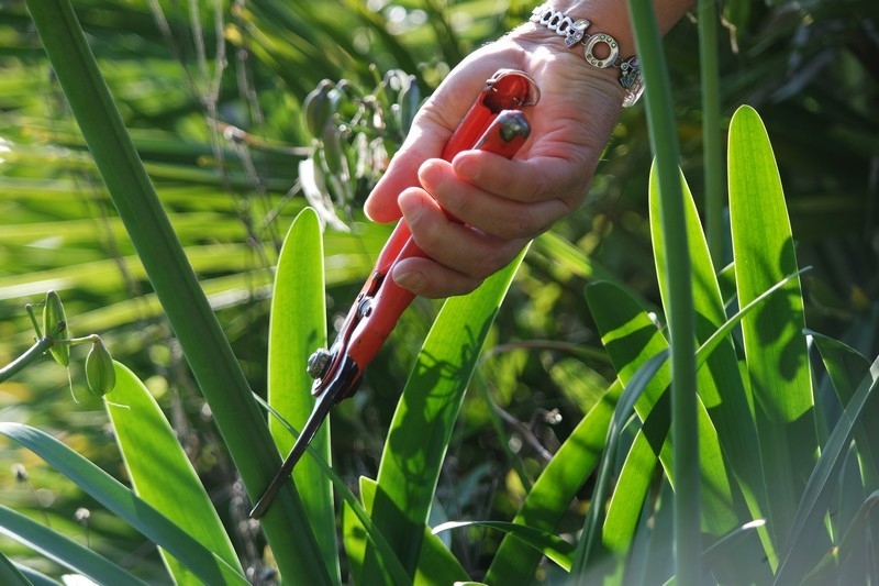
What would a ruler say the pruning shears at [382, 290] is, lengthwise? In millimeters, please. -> 205 mm
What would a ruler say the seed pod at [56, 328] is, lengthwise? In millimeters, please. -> 29 mm
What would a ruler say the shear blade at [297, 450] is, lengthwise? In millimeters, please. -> 58 mm
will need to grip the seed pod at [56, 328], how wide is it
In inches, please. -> 0.4 in
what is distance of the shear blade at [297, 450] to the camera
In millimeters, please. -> 529 mm
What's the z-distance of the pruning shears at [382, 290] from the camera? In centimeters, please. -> 57.3 cm
